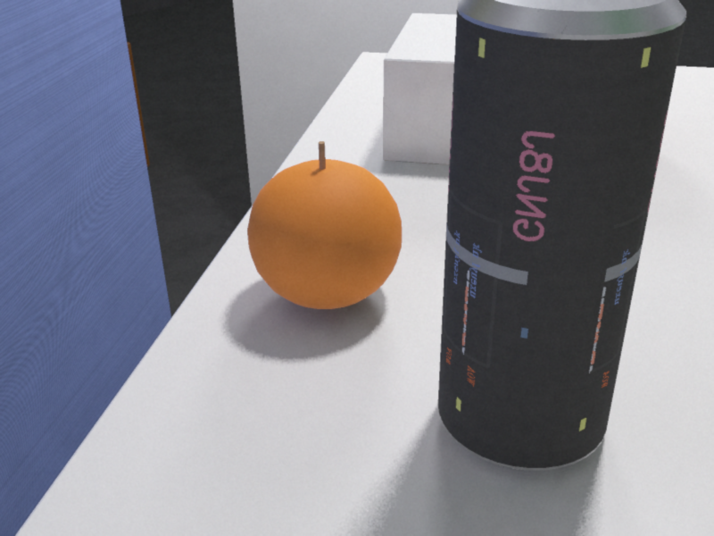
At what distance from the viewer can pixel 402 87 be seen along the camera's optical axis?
0.415m

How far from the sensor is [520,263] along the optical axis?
0.200 m

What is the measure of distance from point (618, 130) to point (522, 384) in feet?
0.243

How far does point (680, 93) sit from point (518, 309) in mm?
384

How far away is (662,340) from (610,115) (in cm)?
14.2

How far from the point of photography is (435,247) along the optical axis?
1.166 ft

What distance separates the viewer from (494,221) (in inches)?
7.82

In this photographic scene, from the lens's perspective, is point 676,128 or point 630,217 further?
point 676,128

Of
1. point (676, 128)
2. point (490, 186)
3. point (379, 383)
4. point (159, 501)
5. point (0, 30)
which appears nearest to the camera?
point (490, 186)

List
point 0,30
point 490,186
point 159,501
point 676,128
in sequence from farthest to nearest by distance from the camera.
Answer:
point 0,30 → point 676,128 → point 159,501 → point 490,186

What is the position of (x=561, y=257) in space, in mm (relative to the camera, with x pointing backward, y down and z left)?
(-197, -3, -50)

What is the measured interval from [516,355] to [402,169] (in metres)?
0.229

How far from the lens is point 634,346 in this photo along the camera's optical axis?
29.1 centimetres

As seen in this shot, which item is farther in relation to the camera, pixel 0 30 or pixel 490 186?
pixel 0 30

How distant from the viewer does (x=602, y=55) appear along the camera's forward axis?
0.561ft

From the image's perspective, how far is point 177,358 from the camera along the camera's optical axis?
0.289 metres

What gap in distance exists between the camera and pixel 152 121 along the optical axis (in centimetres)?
259.6

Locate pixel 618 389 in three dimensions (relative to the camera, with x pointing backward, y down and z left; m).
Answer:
(-0.271, 0.041, -0.089)

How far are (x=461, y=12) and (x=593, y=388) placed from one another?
0.354ft

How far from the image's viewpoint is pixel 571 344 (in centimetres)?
21.1

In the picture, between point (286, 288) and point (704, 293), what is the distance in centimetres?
16.7

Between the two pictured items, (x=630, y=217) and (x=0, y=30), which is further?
(x=0, y=30)

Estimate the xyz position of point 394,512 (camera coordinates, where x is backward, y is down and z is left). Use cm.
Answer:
(-22.6, 6.9, -1.1)
